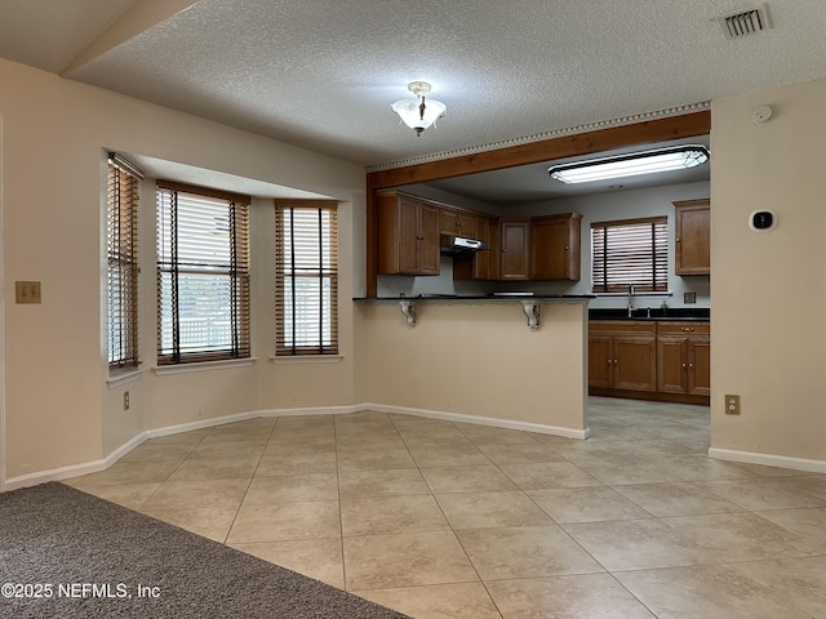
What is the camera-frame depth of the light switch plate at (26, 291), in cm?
302.7
